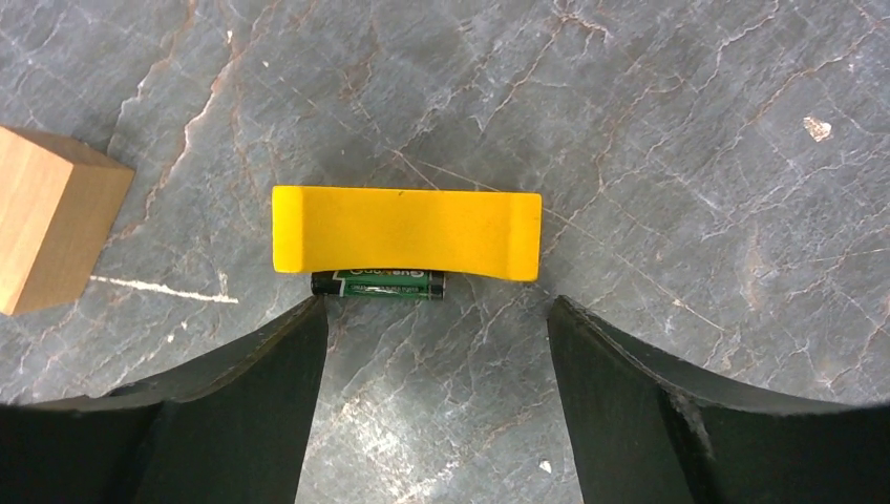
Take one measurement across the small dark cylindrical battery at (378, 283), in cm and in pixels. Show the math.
Physical span ~ 4.2 cm
Edge pixels: (311, 281), (444, 285)
Span in pixels = sqrt((444 - 311)**2 + (285 - 281)**2) = 133 px
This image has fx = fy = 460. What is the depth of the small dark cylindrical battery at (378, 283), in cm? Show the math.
Depth = focal length * physical span / span in pixels = 460 * 4.2 / 133 = 14.5 cm
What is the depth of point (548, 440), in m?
0.159
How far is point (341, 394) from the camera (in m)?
0.158
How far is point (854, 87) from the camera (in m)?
0.144
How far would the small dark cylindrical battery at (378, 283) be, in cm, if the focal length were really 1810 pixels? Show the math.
Depth = focal length * physical span / span in pixels = 1810 * 4.2 / 133 = 57.2 cm
